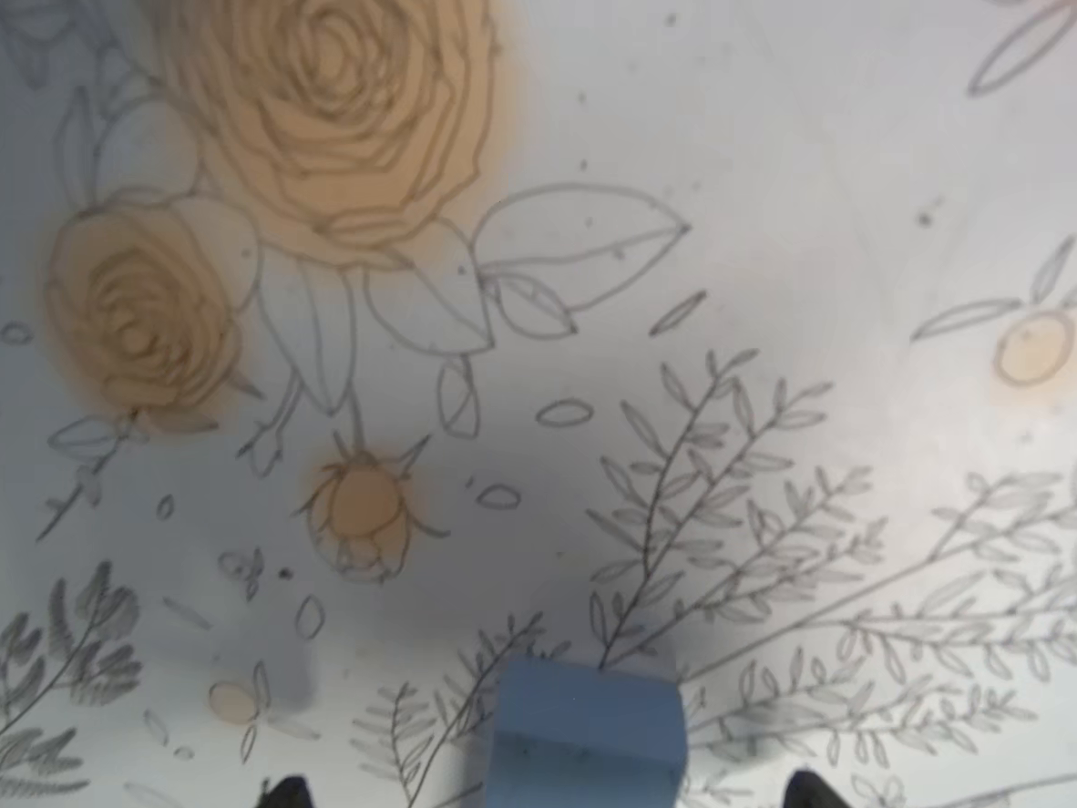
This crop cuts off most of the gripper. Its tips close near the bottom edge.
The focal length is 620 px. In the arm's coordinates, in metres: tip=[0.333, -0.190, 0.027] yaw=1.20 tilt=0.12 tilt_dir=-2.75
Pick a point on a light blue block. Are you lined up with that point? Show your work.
Light blue block: at (588, 759)
Going straight down, the gripper lands at: (539, 801)
Error right in the picture ~ 0.007 m
Error up in the picture ~ 0.011 m
Picture right, in the arm's axes = (cos(yaw), sin(yaw)) = (cos(1.20), sin(1.20)) = (0.362, 0.932)
Picture up, in the arm's axes = (-sin(yaw), cos(yaw)) = (-0.932, 0.362)
Move = error right * picture right + error up * picture up = 0.007 * (0.362, 0.932) + 0.011 * (-0.932, 0.362) = (-0.008, 0.011) m
Target = tip + move = (0.333, -0.190) + (-0.008, 0.011) = (0.325, -0.179) m
Length of the move = sqrt((-0.008)**2 + 0.011**2) = 0.014 m
Lined up (within 0.02 m)? 0.014 < 0.02, so yes
